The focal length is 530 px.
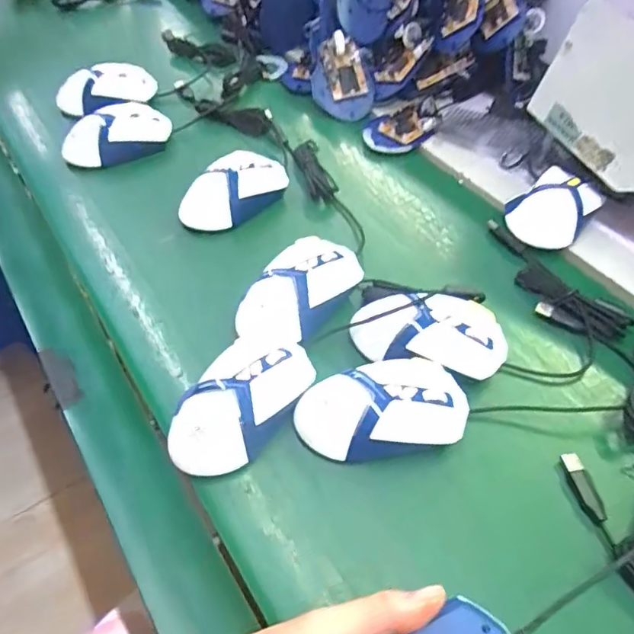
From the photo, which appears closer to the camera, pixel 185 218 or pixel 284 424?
pixel 284 424

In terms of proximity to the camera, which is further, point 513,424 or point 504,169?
point 504,169

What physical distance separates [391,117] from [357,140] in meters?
0.063

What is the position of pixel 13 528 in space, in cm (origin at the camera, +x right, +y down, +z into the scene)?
(-64.0, 44.5, 112.4)

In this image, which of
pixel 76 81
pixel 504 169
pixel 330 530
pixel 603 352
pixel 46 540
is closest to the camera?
pixel 330 530

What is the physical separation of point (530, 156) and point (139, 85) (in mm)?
524

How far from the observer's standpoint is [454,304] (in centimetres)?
43.7

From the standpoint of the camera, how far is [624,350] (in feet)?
1.504

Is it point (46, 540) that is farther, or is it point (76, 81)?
point (46, 540)

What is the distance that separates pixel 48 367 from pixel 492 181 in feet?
1.649

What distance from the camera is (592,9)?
497 mm

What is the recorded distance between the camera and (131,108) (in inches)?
25.33

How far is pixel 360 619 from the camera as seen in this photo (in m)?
0.244

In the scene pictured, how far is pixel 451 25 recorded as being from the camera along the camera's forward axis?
2.310 ft

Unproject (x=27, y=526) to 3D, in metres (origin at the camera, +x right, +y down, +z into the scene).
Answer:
(-0.608, 0.442, 1.122)

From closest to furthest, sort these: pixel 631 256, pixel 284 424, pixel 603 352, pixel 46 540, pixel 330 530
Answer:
1. pixel 330 530
2. pixel 284 424
3. pixel 603 352
4. pixel 631 256
5. pixel 46 540

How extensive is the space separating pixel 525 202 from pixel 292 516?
15.60 inches

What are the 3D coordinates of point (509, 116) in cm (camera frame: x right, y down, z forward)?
(25.6, -26.8, 71.1)

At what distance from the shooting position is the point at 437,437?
375 millimetres

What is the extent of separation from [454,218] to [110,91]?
498 millimetres

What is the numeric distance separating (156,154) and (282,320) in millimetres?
334

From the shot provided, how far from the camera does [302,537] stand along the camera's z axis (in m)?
0.349

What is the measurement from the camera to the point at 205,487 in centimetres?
36.6
